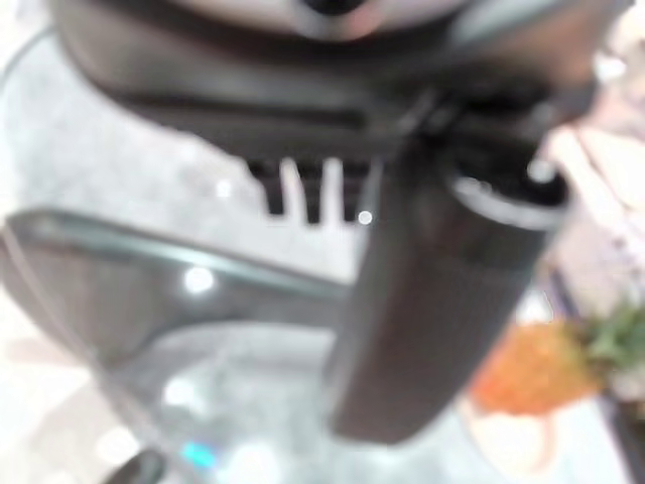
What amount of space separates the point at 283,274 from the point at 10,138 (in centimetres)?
55.7

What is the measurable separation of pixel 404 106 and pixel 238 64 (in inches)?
1.04

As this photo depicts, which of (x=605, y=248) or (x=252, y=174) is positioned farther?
(x=605, y=248)

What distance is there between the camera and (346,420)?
0.315 ft

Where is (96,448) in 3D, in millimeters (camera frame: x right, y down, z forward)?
(-305, 245, 380)

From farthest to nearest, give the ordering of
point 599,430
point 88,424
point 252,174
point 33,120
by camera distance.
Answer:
point 599,430
point 33,120
point 88,424
point 252,174

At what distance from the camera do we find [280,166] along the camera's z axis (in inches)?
4.14

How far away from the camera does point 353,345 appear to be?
2.91 inches

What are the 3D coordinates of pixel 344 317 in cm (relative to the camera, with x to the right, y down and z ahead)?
(0.2, 1.6, 7.8)

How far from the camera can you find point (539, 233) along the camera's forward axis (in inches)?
1.73

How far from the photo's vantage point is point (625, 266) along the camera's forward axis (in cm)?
120.3

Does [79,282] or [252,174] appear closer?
[252,174]

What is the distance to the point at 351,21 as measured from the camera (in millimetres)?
42

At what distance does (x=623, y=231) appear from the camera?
1.229 m

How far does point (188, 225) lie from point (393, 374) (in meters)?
0.582

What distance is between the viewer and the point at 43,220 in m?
0.207

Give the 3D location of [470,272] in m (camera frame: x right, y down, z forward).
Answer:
(0.021, 0.003, 0.048)

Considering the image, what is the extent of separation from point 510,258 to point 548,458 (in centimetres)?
37.0

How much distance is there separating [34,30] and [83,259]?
73.8 cm

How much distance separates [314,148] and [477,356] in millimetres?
54

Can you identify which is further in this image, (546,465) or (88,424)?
(88,424)

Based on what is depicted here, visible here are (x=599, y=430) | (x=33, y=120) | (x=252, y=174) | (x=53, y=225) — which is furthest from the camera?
(x=599, y=430)

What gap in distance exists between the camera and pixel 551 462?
0.301 metres
